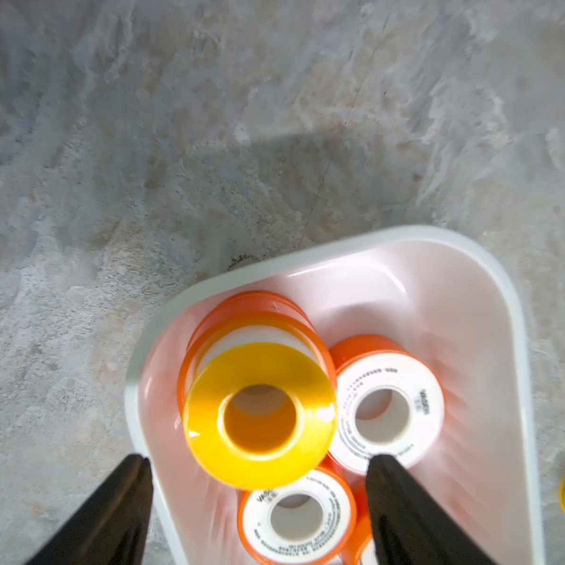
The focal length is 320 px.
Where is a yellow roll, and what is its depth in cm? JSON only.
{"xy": [238, 420], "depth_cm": 12.8}
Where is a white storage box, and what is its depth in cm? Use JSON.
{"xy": [410, 283], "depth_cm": 18.6}
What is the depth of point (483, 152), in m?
0.182
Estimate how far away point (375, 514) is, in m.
0.089
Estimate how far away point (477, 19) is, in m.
0.170
